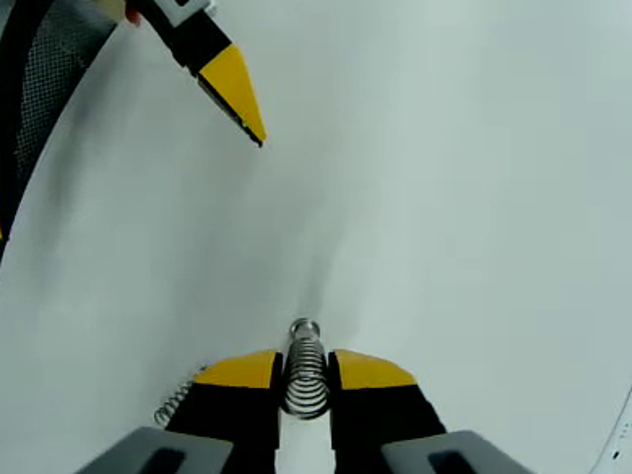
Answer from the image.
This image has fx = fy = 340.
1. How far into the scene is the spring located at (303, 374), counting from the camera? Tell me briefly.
Roughly 10.6 centimetres.
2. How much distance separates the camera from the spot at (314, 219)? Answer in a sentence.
It's about 20.8 centimetres away.
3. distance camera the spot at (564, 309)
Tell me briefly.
21.0 centimetres, roughly.
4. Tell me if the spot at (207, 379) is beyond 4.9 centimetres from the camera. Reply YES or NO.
YES.
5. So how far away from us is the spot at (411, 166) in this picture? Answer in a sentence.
It's about 21.4 centimetres away.
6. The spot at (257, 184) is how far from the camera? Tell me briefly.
Maybe 20.8 centimetres.
